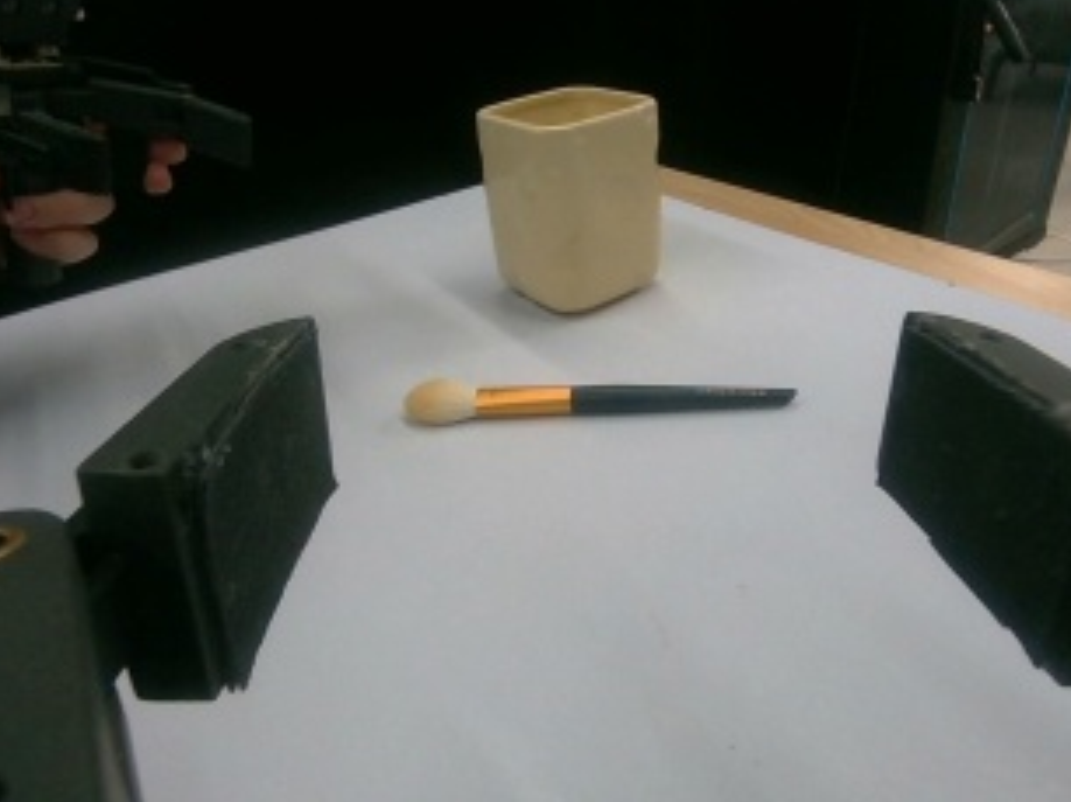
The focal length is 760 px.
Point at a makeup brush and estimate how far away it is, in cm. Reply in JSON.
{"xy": [442, 401], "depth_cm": 35.9}
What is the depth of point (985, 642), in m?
0.231
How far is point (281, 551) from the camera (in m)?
0.091
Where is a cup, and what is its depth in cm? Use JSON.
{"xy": [565, 138], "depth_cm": 38.8}
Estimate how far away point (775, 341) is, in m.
0.404
